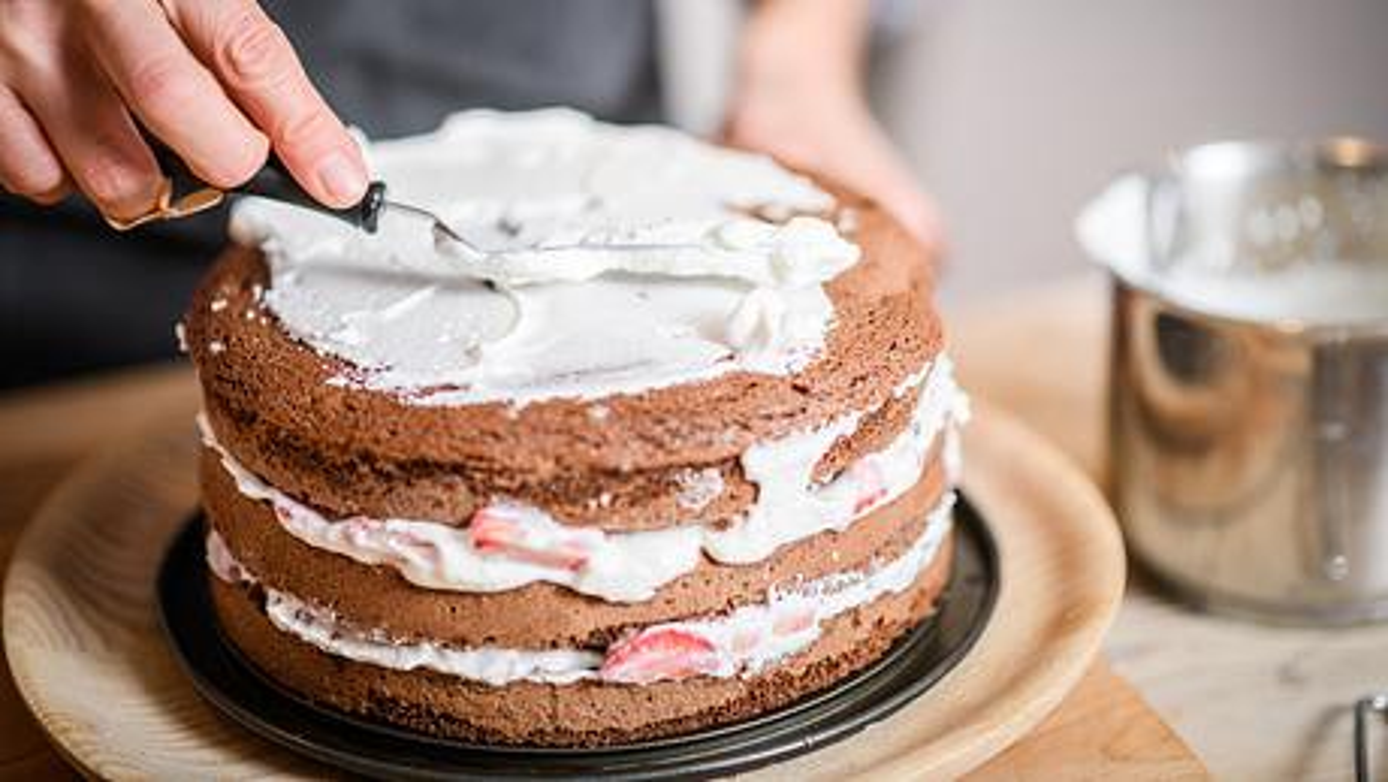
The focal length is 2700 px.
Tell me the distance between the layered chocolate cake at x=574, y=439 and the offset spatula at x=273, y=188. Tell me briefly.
Roughly 13cm in a straight line.

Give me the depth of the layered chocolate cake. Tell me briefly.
74cm from the camera.

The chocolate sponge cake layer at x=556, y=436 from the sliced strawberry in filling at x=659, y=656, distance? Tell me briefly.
Roughly 7cm.

